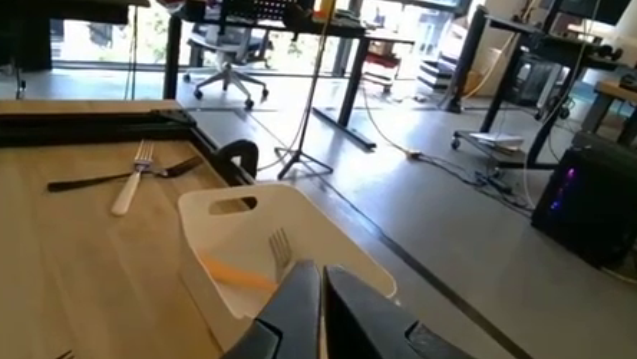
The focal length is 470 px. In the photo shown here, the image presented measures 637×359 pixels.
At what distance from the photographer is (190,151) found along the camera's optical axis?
0.720m

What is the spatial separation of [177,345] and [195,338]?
18mm

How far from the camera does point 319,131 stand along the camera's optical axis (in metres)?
3.520

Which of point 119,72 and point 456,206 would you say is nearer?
point 456,206

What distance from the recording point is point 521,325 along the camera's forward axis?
198.5 centimetres

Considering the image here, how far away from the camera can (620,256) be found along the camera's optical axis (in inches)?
102.74

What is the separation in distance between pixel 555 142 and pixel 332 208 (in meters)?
2.219

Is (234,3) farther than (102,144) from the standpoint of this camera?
Yes

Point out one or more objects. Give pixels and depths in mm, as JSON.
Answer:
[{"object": "white tray", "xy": [248, 236], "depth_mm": 507}]

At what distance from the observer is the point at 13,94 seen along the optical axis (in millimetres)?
2744

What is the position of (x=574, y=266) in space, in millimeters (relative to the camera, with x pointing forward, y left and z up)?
(2570, -1374, -471)

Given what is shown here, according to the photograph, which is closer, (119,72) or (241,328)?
(241,328)

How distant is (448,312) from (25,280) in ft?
5.902

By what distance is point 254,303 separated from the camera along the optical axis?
45.7 cm

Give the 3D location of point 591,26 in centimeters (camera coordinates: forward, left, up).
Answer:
(344.3, -191.7, 107.3)

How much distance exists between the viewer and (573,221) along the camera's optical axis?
2.725 m

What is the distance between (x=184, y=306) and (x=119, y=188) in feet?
0.746

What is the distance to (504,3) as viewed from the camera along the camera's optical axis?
5.307 meters
